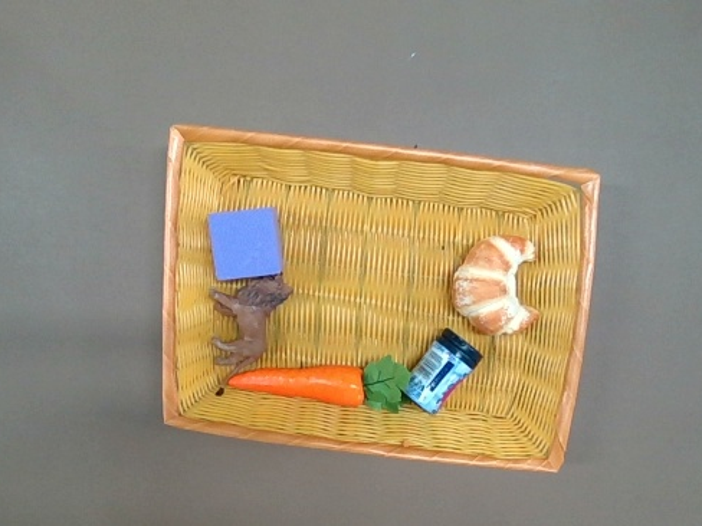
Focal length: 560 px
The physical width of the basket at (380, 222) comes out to 39.4 centimeters.
